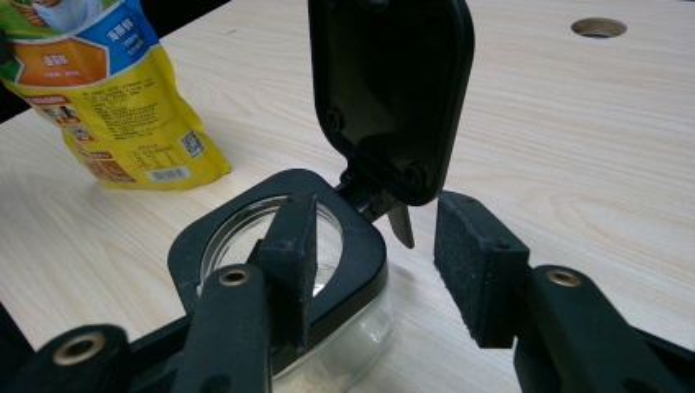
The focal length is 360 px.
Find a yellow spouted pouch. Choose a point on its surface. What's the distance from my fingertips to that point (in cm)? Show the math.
Where the fingertips would meet: pixel (374, 217), depth ≈ 11.2 cm
Yellow spouted pouch: pixel (87, 69), depth ≈ 22.0 cm
Ahead = object depth - fingertip depth = 22.0 - 11.2 = 10.8 cm
Right of the fingertips ≈ -17.0 cm
Down from the fingertips ≈ -8.5 cm
Straight-line distance = sqrt(ahead^2 + right^2 + down^2) = sqrt(10.8^2 + (-17.0)^2 + (-8.5)^2) = 21.9 cm
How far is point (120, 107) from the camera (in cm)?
24.0
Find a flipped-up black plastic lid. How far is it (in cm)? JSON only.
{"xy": [392, 46], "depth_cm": 10.7}
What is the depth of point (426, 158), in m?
0.114
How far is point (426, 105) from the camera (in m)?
0.105
